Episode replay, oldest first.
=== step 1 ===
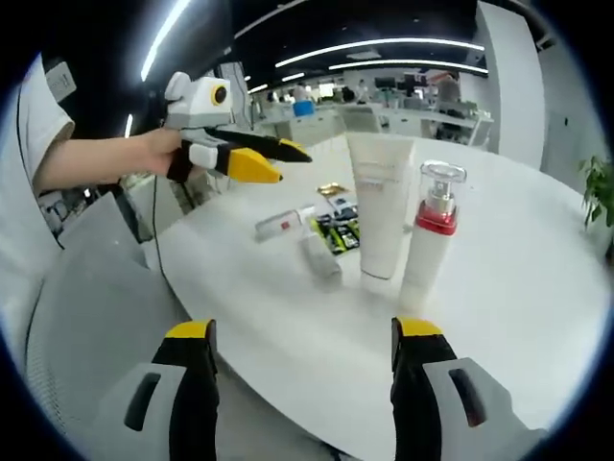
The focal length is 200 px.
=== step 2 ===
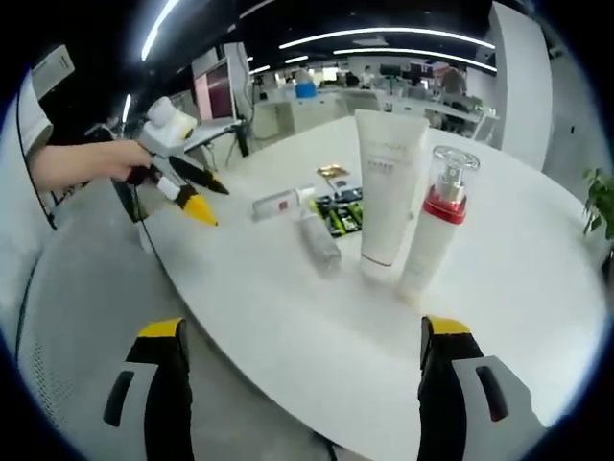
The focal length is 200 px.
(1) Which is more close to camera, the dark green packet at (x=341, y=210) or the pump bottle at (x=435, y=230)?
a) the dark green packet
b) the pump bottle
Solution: b
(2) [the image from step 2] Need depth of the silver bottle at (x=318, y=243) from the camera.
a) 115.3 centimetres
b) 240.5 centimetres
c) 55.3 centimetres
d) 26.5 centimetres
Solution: d
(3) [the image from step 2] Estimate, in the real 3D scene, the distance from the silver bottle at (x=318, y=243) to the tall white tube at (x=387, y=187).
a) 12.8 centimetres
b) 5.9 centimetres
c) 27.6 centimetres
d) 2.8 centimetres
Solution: a
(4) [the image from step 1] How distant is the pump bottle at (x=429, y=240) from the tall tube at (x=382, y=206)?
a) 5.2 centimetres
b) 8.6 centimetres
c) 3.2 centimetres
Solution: a
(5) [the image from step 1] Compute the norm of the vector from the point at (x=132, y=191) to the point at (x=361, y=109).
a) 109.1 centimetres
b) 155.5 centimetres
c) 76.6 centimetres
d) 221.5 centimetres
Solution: d
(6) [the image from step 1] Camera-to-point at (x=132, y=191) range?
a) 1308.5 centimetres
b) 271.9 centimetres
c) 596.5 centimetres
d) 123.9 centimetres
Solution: d
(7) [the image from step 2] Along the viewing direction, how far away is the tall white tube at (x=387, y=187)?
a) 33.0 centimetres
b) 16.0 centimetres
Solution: b
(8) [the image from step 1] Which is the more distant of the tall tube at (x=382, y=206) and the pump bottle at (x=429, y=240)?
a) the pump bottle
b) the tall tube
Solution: b
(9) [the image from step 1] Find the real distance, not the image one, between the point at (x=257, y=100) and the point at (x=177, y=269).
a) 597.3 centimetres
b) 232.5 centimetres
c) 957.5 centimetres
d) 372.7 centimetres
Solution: a
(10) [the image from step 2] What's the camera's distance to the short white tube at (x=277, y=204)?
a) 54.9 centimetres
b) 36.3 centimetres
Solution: b
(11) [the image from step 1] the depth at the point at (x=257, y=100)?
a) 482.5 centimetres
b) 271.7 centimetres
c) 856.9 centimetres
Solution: a
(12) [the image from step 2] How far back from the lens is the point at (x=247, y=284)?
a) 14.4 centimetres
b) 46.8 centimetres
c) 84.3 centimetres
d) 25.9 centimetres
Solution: d
